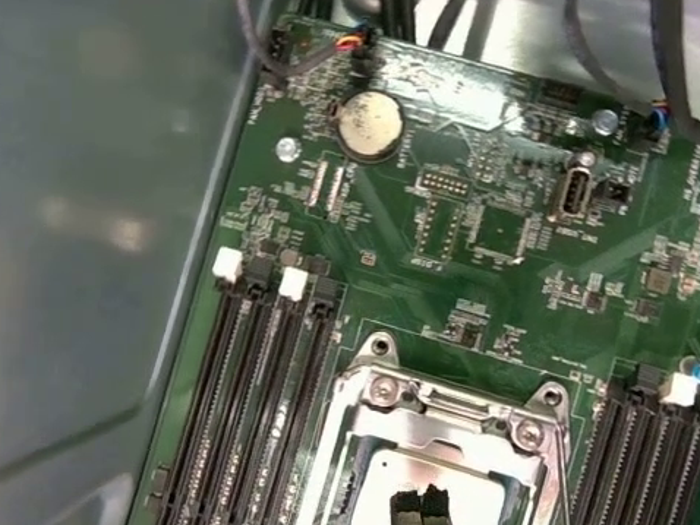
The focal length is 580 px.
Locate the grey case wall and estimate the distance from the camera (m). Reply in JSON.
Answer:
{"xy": [56, 204], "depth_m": 0.113}

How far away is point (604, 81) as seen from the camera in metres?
0.19

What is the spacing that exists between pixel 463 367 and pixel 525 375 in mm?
19

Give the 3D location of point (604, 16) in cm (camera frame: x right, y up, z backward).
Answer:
(8.6, 8.4, -19.3)

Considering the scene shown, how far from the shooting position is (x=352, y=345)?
0.18 metres

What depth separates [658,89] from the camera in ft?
0.62

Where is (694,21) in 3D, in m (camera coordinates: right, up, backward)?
(0.116, 0.082, -0.190)

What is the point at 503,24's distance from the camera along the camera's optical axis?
197 millimetres

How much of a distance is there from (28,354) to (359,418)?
0.308ft

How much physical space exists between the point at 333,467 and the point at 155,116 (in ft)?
0.38

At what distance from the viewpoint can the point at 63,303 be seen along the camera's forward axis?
0.12 meters

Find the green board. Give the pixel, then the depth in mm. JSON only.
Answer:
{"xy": [494, 234], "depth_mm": 181}

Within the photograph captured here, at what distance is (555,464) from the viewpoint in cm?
17.4

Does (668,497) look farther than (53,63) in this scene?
Yes

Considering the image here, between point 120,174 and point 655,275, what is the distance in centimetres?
15.3

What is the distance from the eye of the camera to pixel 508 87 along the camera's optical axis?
18.2 cm

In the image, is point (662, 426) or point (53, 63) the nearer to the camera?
point (53, 63)

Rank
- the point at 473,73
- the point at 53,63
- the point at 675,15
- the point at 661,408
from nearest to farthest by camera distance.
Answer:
the point at 53,63
the point at 675,15
the point at 661,408
the point at 473,73

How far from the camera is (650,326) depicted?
17.5 centimetres
